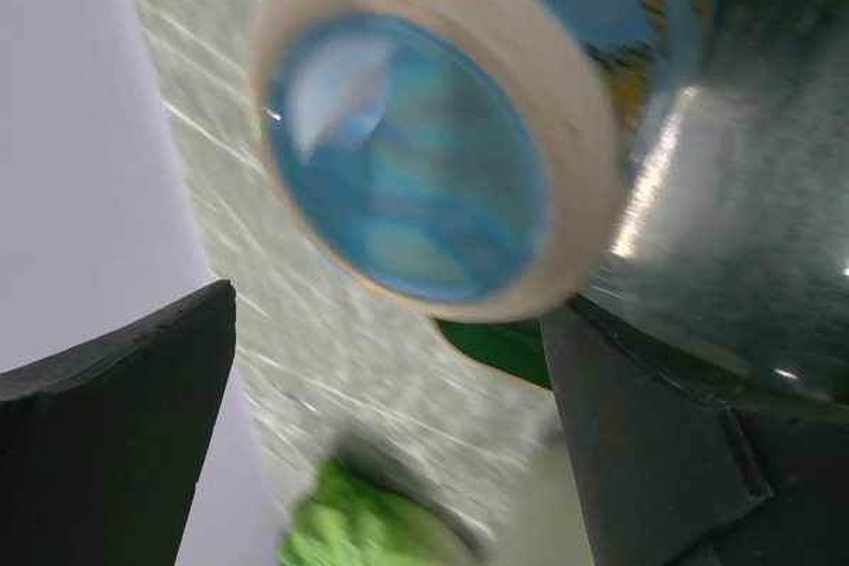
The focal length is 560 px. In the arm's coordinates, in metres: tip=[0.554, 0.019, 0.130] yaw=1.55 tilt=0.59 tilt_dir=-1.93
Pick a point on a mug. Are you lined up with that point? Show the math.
Mug: at (468, 72)
Spot straight below the gripper: (543, 129)
Gap right in the image: about 0.024 m (measured in the arm's xy plane; from this camera angle, the point appears left of the landing spot)
Gap up in the image: about 0.072 m
Image right, in the arm's axes = (cos(yaw), sin(yaw)) = (cos(1.55), sin(1.55)) = (0.021, 1.000)
Image up, in the arm's axes = (-sin(yaw), cos(yaw)) = (-1.000, 0.021)
Move = gap right * image right + gap up * image up = 0.024 * (0.021, 1.000) + 0.072 * (-1.000, 0.021) = (-0.071, 0.026) m
New position = tip + move = (0.554, 0.019) + (-0.071, 0.026) = (0.483, 0.045) m
Length of the move = sqrt((-0.071)^2 + 0.026^2) = 0.076 m
Lined up (within 0.02 m)? 0.076 >= 0.02, so no
